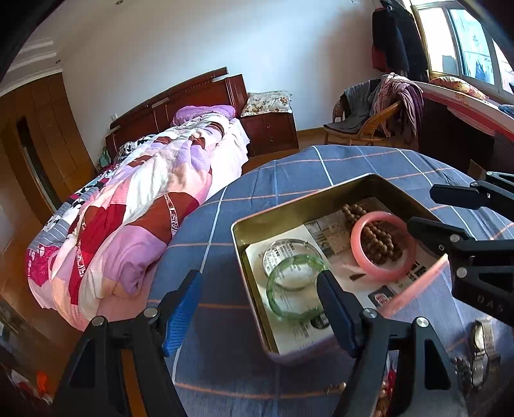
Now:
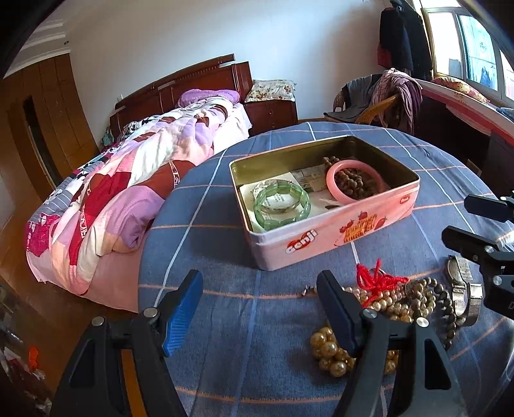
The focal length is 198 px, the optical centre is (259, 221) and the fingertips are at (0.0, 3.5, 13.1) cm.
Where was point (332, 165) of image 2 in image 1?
[356, 222]
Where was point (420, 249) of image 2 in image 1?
[450, 319]
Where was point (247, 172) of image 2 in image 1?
[252, 226]
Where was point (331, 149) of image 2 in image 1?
[350, 191]
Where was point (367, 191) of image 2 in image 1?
[397, 251]
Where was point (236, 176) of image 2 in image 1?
[239, 234]
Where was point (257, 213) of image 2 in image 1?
[271, 294]
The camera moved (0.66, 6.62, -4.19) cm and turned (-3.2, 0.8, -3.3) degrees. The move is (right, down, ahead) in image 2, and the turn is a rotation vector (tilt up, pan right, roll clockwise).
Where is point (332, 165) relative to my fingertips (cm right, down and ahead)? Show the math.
Same point in image 1: (356, 222)
Lens distortion: too large to triangulate
Depth by eye ≈ 23.1 cm
Right of the camera ≈ 9.2 cm
Down from the camera ≈ -7.0 cm
Offset = (right, down, depth) − fingertips = (9.2, -7.0, 23.1) − (0.0, 3.5, 13.1) = (9.2, -10.5, 10.0) cm
Between the fingers? no
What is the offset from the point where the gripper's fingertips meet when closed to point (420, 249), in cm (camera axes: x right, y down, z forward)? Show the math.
Same point in image 1: (450, 319)
Lens distortion: too large to triangulate
Depth by eye ≈ 14.7 cm
Right of the camera ≈ 16.1 cm
Down from the camera ≈ 2.9 cm
Offset = (right, down, depth) − fingertips = (16.1, 2.9, 14.7) − (0.0, 3.5, 13.1) = (16.1, -0.6, 1.6) cm
Between the fingers? no
